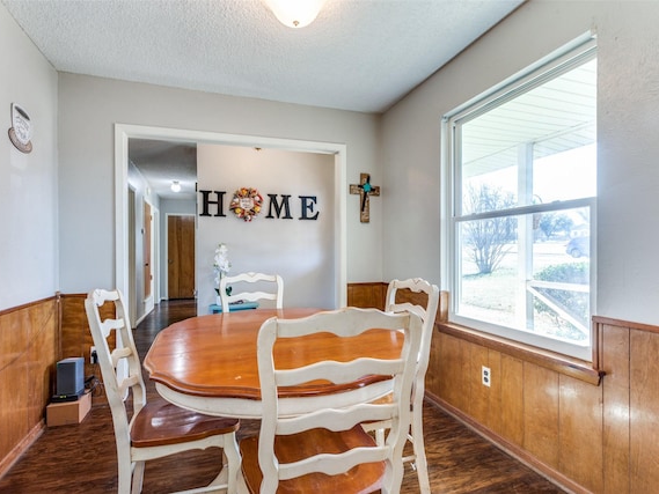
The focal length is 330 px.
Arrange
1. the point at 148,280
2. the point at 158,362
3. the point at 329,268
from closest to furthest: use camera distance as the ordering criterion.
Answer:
1. the point at 158,362
2. the point at 329,268
3. the point at 148,280

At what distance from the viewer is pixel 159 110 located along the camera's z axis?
2.78 m

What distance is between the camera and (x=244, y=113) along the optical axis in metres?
2.98

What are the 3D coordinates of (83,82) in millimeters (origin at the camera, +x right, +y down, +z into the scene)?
(-1911, -1281, 2632)

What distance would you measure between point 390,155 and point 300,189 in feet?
4.42

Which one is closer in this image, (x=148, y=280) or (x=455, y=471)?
(x=455, y=471)

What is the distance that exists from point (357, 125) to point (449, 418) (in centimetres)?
268

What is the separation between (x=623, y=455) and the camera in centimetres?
138

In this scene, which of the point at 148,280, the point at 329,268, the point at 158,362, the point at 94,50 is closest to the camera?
the point at 158,362

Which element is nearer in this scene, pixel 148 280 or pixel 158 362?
pixel 158 362

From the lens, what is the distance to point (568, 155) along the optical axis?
1.70 meters

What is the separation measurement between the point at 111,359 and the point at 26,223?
1.44 m

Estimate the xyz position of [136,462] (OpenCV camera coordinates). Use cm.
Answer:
(-76, 85, 133)

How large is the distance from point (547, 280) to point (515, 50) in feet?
4.32

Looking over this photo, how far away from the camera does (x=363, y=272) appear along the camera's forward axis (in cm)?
336

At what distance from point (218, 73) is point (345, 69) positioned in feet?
3.21

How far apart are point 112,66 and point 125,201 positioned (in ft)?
3.28

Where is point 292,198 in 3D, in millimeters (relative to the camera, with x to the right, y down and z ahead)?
(-456, -602, 4141)

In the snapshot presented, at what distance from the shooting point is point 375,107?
3.21 m

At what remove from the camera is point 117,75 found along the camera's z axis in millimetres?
2634

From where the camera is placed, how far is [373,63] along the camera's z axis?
2.42 metres

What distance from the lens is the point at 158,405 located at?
1555 millimetres
